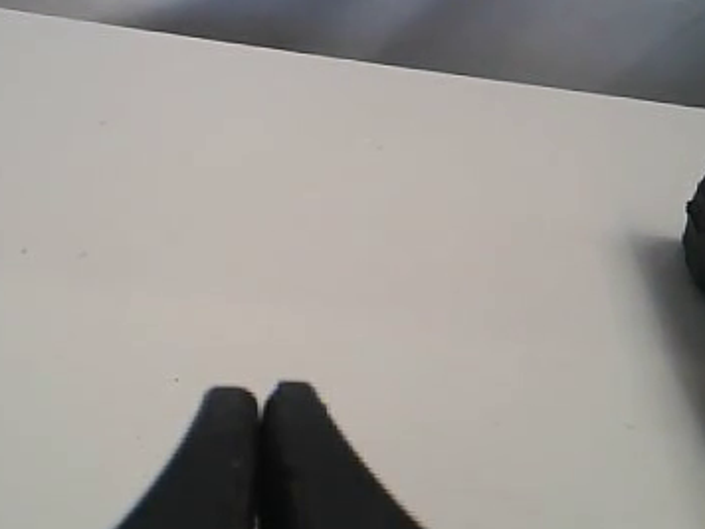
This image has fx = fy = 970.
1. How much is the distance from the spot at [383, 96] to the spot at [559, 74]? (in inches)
11.7
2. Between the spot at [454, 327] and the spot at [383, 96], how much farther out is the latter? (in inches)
7.5
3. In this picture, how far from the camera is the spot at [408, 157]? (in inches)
22.7
